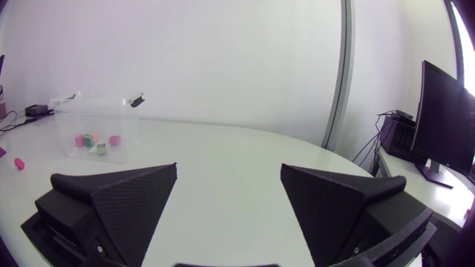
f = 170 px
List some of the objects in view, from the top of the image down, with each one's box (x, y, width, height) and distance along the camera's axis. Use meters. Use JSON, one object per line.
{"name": "teal block", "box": [83, 134, 11, 14], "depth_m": 0.331}
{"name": "pink block", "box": [109, 136, 11, 9], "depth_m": 0.354}

